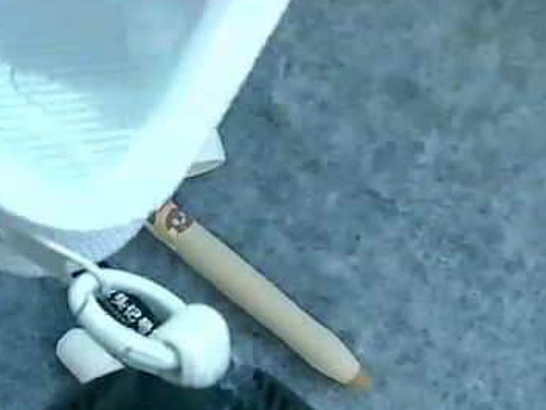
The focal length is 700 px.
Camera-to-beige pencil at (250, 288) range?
20.0 cm
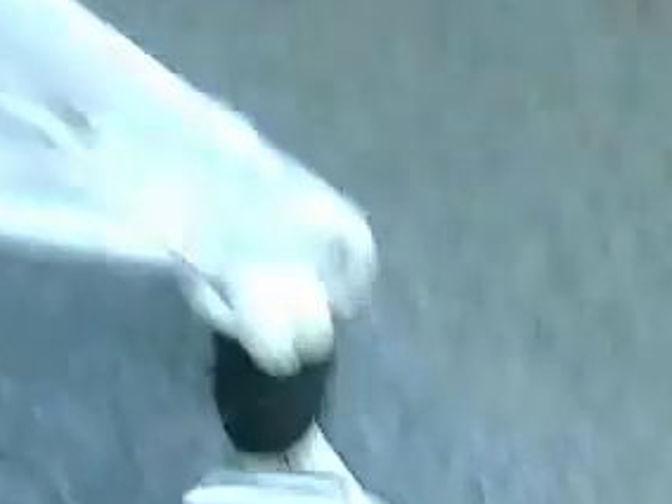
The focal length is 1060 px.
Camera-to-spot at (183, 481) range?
28.5 cm
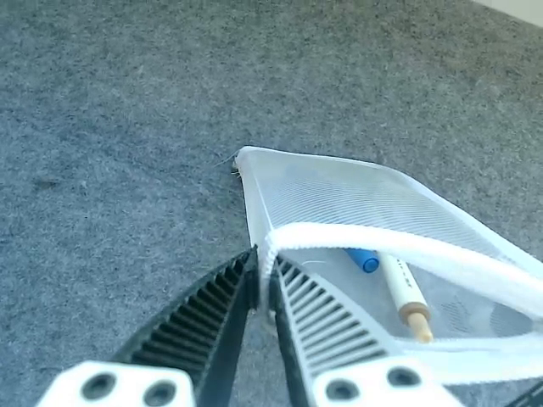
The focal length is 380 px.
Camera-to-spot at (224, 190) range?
30.4 cm
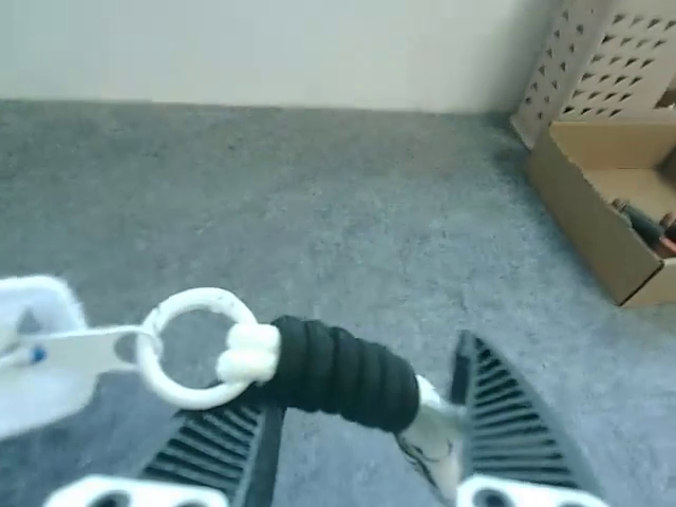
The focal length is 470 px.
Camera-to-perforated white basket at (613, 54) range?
39.9 cm
